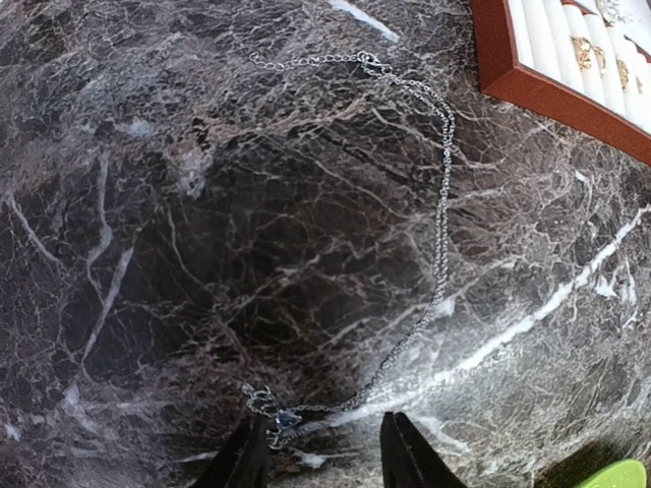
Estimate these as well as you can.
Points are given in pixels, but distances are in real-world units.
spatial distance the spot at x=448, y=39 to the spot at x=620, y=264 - 0.140 metres
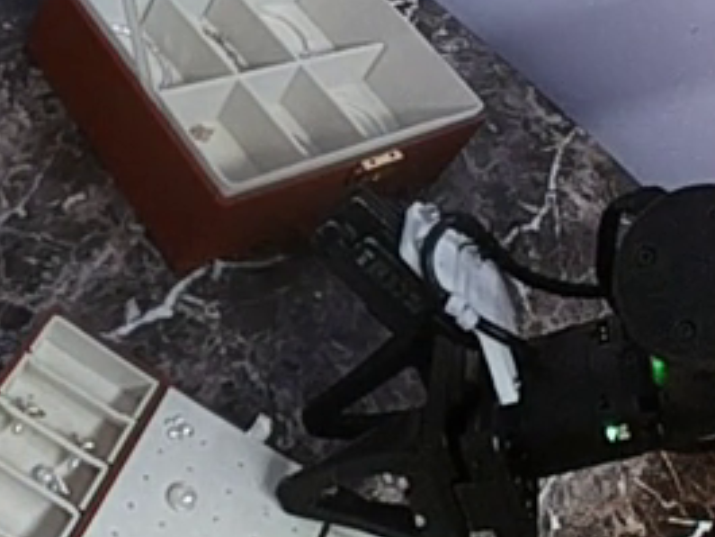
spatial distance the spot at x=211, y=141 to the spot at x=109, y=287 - 0.122 metres
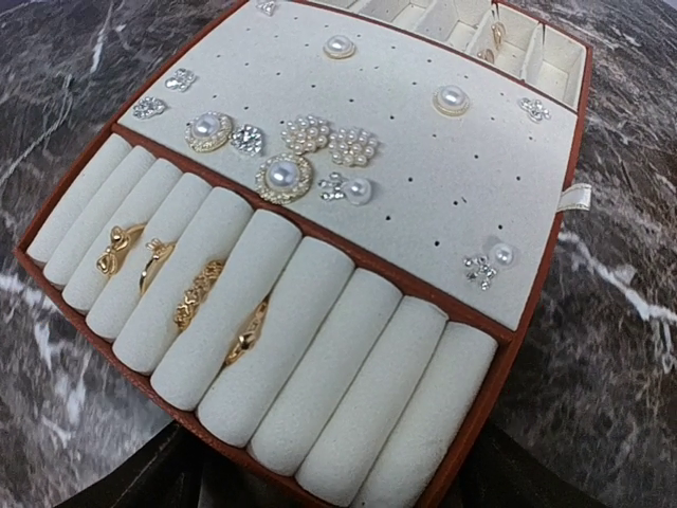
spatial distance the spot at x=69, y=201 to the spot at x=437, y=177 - 0.114 metres
